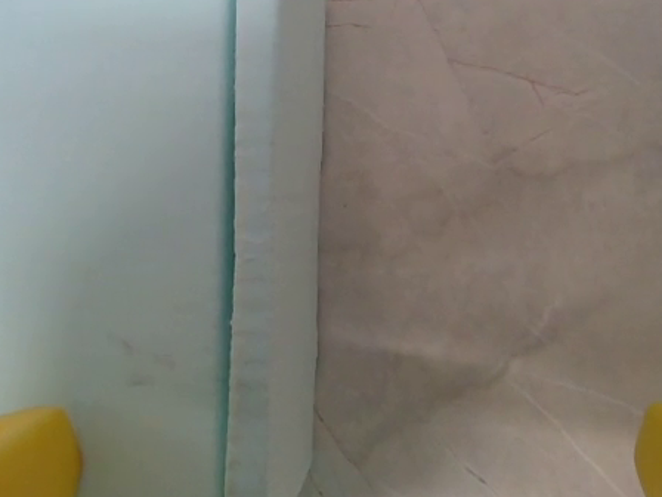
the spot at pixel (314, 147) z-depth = 118 mm
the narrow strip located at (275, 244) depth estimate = 93 mm
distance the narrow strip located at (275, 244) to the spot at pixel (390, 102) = 47 mm
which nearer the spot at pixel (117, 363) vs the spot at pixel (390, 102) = the spot at pixel (117, 363)
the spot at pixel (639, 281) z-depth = 113 mm
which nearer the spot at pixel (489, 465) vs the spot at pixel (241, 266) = the spot at pixel (241, 266)
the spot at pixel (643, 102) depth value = 111 mm
